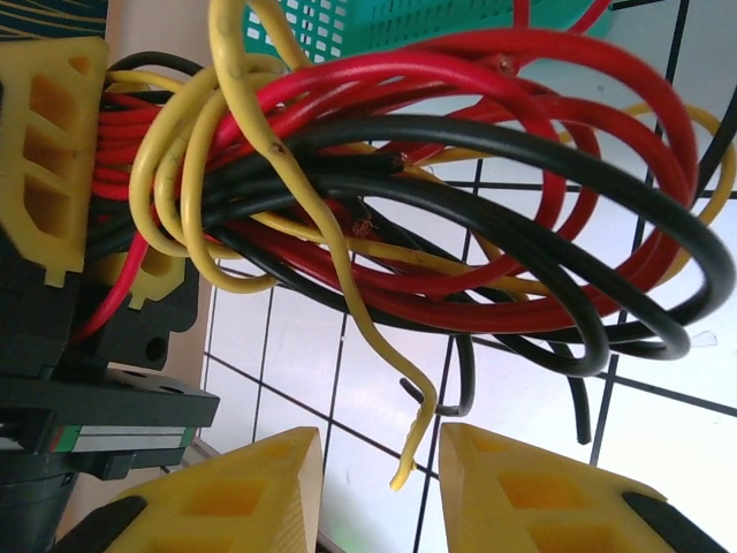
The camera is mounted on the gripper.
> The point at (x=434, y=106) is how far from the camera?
31.5 cm
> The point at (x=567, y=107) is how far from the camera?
6.3 cm
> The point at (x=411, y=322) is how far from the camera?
8.7 cm
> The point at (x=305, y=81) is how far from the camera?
6.2 cm
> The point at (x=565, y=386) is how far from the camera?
25.9 cm
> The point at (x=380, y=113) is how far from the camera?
6.7 cm
